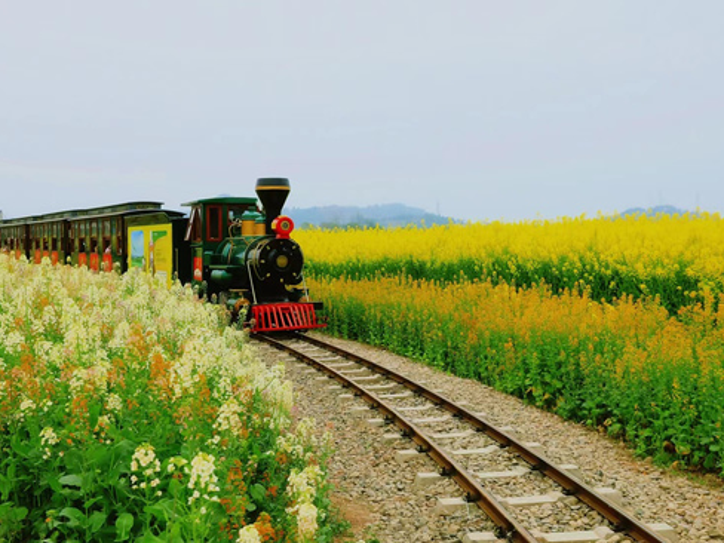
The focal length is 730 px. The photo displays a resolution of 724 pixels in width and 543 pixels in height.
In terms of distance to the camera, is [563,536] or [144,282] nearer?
[563,536]

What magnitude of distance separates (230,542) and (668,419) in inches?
214

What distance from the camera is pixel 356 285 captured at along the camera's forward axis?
1919 cm

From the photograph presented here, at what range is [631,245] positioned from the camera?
48.1 ft

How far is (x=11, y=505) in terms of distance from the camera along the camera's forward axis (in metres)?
5.34

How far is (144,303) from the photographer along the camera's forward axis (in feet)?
34.5

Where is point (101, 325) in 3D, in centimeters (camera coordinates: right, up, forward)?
(-311, -65, 878)

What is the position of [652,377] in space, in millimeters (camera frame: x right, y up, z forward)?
(3475, -1271, 8573)

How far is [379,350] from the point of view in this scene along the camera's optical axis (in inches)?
625

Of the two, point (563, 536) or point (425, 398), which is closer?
point (563, 536)

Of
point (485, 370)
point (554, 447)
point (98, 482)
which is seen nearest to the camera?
point (98, 482)

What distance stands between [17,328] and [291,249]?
9141 mm

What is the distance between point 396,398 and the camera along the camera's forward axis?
10652 millimetres

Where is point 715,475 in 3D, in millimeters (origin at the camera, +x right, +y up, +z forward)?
(3723, -2147, 7504)

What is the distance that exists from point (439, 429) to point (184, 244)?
12.3 meters

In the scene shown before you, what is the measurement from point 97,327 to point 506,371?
6.26m

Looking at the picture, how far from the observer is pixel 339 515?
21.2ft

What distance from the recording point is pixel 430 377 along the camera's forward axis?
12418 millimetres

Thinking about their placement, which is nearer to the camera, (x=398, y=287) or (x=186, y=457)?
(x=186, y=457)

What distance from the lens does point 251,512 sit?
5700mm

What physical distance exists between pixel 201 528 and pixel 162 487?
125 cm

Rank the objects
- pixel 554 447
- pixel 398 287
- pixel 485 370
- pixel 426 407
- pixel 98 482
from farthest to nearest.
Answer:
pixel 398 287 > pixel 485 370 > pixel 426 407 > pixel 554 447 > pixel 98 482

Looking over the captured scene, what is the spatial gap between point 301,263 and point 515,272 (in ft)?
16.5
